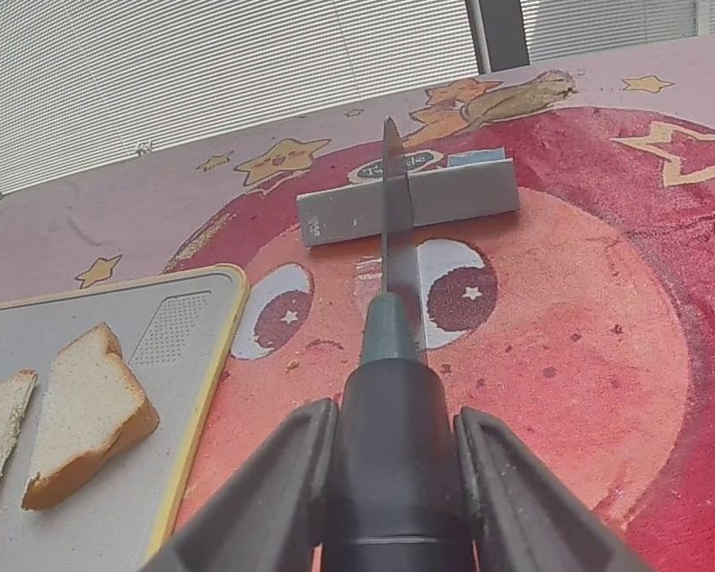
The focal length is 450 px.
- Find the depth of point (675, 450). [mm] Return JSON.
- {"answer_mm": 113}
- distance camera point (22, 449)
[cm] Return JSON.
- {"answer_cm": 17.9}
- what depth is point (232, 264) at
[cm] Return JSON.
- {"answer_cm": 25.1}
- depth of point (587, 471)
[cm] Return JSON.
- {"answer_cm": 12.0}
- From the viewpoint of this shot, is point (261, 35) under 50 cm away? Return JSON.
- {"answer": false}
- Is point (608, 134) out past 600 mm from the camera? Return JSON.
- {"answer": false}
